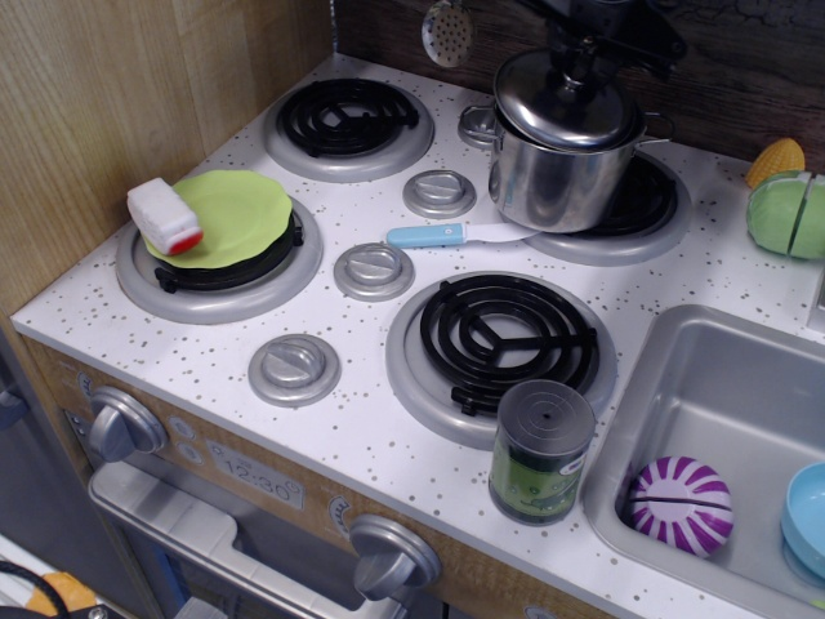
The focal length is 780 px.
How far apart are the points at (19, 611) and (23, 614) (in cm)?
0.2
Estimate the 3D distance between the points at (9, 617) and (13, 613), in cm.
0.2
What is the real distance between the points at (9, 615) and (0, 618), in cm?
0.3
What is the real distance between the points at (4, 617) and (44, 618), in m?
0.013
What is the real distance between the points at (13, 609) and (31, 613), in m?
0.007
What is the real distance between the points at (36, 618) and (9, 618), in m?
0.009
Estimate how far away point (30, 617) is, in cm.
26.2
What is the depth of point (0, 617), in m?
0.262
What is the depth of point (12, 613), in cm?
26.3
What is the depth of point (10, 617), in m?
0.262
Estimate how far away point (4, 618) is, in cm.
26.2
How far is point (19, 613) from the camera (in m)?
0.263
